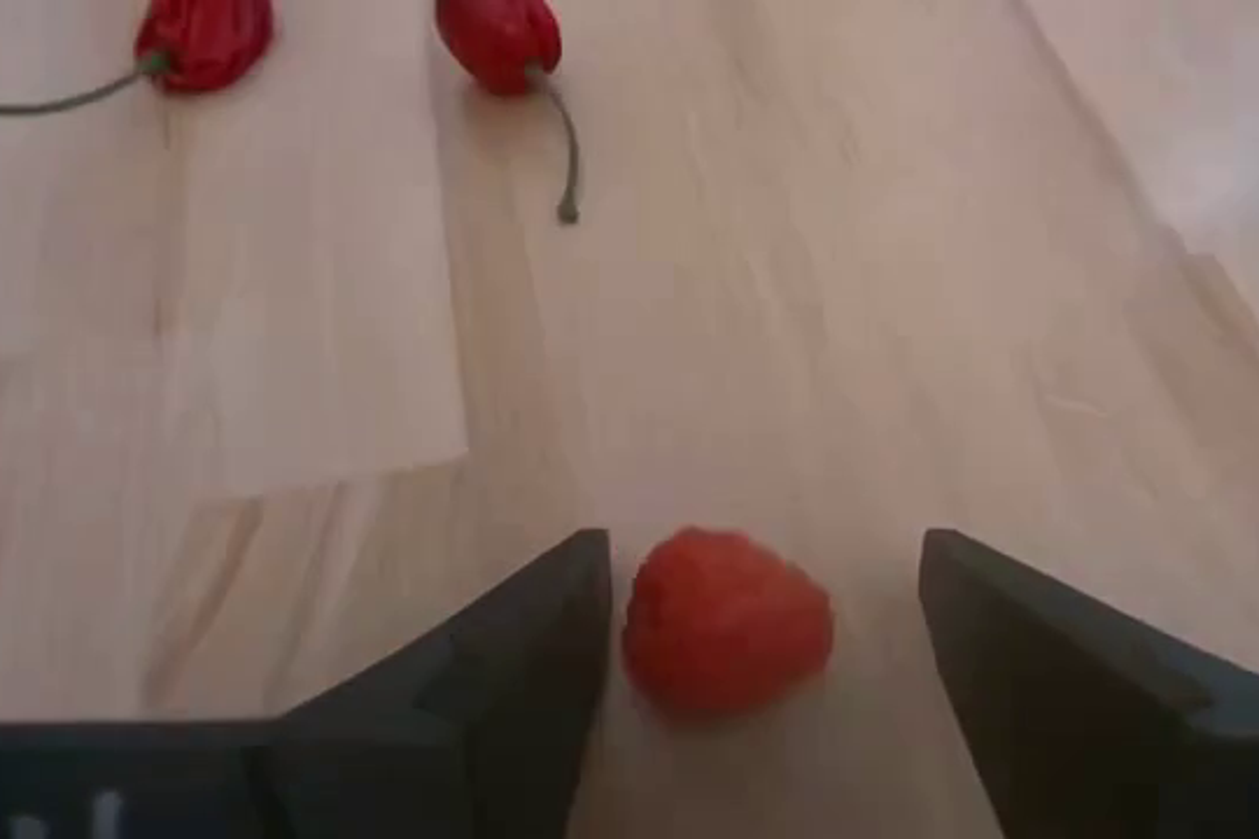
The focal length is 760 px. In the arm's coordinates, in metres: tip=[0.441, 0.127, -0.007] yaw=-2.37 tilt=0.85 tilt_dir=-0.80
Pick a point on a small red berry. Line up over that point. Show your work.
Small red berry: pixel (728, 616)
Where the gripper would land: (776, 551)
Error right in the image ≈ -0.008 m
Error up in the image ≈ -0.011 m
Image right, in the arm's axes = (cos(yaw), sin(yaw)) = (cos(-2.37), sin(-2.37)) = (-0.717, -0.697)
Image up, in the arm's axes = (-sin(yaw), cos(yaw)) = (0.697, -0.717)
Move = error right · image right + error up · image up = -0.008 · (-0.717, -0.697) + (-0.011) · (0.697, -0.717) = (-0.002, 0.013) m
Target = tip + move = (0.441, 0.127) + (-0.002, 0.013) = (0.439, 0.140) m
Length of the move = √((-0.002)² + 0.013²) = 0.013 m
Already lined up (within 0.02 m)? 0.013 < 0.02, so yes
